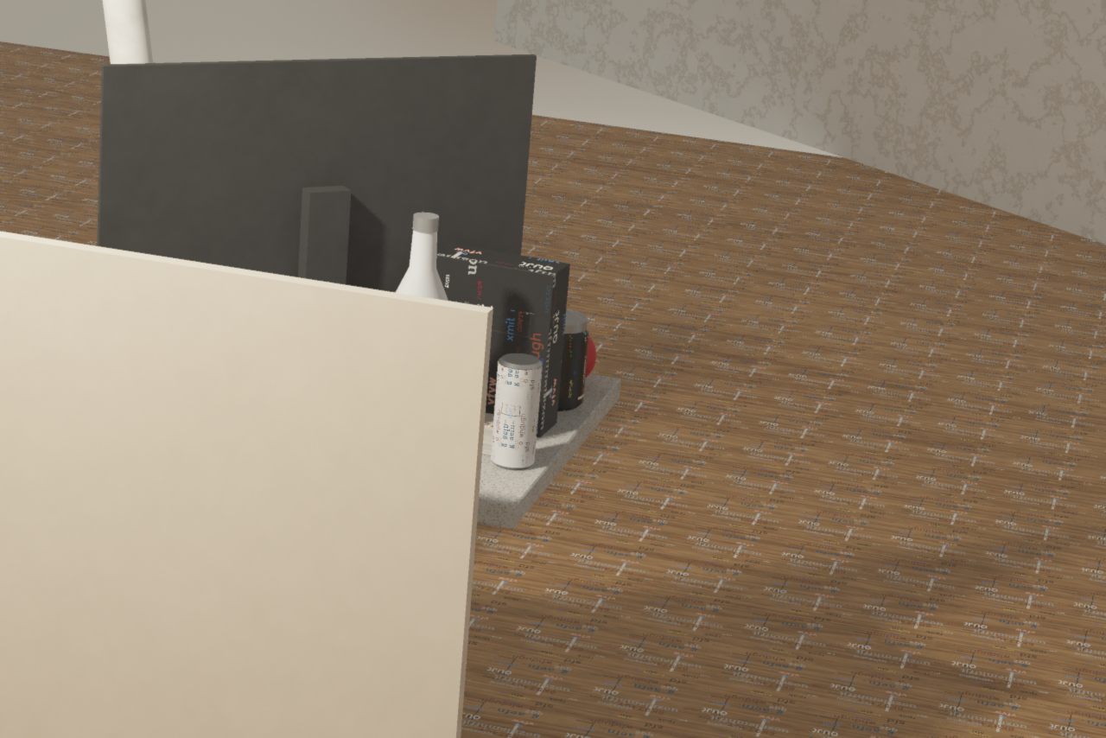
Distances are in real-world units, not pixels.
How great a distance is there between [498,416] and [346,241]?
0.318 m

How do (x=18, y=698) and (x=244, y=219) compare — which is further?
(x=244, y=219)

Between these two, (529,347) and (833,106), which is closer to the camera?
(529,347)

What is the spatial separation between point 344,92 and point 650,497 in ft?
6.034

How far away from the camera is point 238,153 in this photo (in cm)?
317.3

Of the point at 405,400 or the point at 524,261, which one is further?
the point at 524,261

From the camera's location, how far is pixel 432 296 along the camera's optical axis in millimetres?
3069

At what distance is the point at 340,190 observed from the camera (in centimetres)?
322.6

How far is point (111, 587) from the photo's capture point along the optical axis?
2.934 meters

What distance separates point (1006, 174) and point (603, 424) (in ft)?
7.788

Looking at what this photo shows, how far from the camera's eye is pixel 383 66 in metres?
3.226

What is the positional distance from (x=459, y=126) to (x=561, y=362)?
0.328 meters

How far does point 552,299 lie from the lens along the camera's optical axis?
10.488 ft

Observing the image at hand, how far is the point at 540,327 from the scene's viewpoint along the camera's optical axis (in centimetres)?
320.9

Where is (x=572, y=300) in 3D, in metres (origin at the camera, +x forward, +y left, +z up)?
(6.093, -0.046, 0.161)

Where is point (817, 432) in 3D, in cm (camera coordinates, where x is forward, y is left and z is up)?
(533.2, -54.4, -13.0)

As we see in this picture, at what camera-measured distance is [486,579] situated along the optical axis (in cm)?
446.0

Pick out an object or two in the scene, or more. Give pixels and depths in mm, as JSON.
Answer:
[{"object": "can", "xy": [516, 411], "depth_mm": 3106}]
